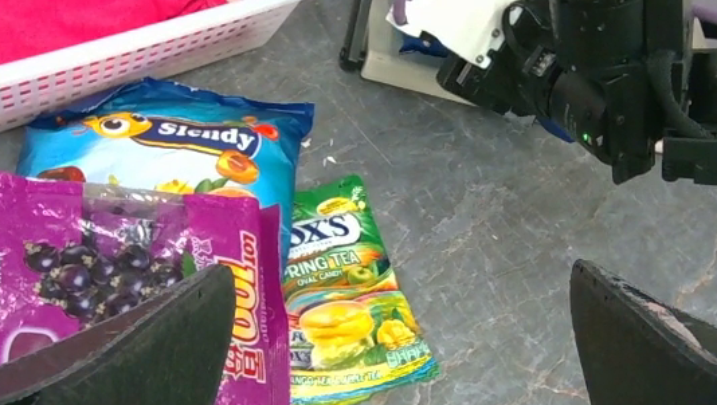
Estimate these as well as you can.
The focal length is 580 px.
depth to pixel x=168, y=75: 474 millimetres
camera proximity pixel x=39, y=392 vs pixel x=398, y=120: pixel x=39, y=392
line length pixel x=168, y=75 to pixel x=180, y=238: 211 millimetres
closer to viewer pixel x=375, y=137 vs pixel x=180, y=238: pixel x=180, y=238
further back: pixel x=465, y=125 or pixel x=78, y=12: pixel x=465, y=125
